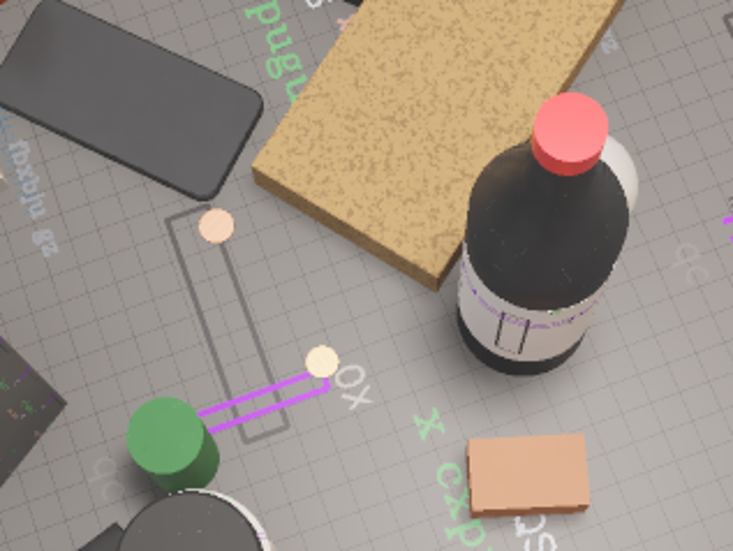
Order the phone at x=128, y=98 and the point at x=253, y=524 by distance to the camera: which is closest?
I'd say the point at x=253, y=524.
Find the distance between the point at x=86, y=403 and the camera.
Roughly 37.5in from the viewpoint.
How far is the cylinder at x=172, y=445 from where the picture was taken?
Approximately 34.0in.
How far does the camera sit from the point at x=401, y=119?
Depth: 37.7in.
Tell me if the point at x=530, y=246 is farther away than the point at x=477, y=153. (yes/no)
no
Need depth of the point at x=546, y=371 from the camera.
About 37.3in.
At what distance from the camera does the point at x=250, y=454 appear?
Roughly 37.1in from the viewpoint.
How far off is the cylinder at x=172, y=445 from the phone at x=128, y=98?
9.5in
